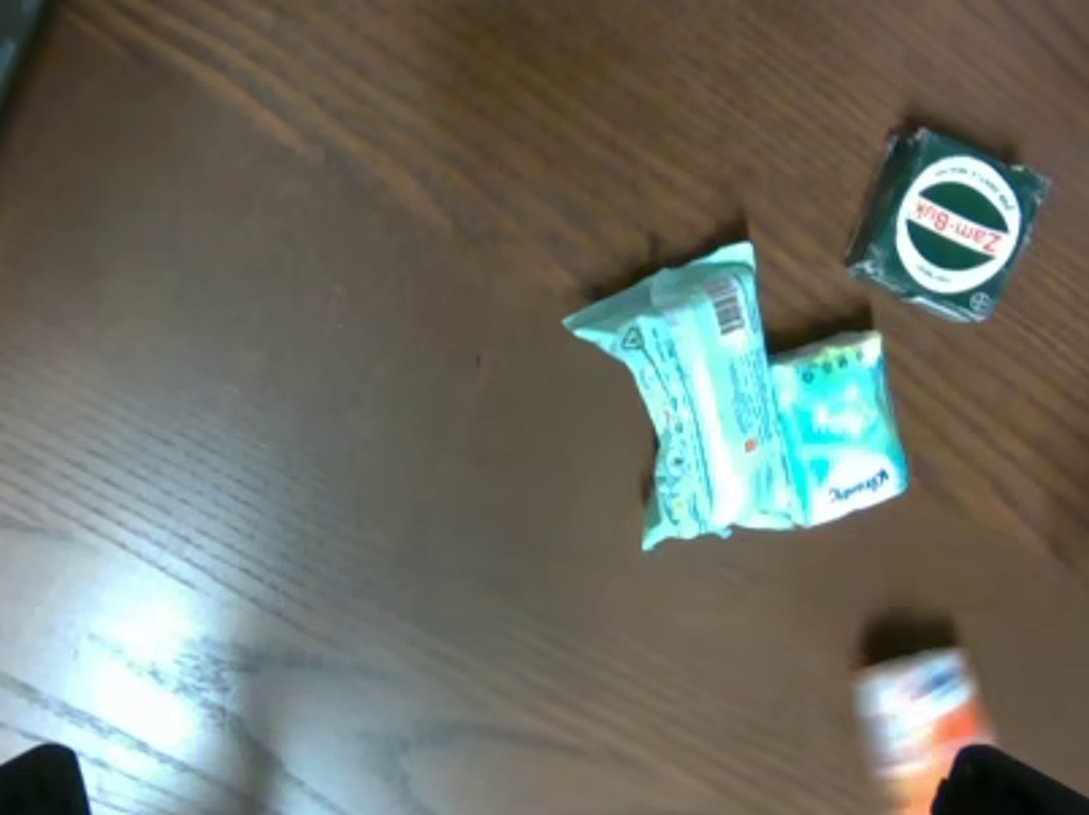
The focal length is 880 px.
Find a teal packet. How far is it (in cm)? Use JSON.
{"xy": [675, 326], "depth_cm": 34.5}
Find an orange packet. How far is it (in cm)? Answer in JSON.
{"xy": [916, 694], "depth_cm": 41.9}
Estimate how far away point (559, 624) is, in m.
0.40
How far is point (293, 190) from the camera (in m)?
0.34
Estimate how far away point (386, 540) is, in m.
0.38
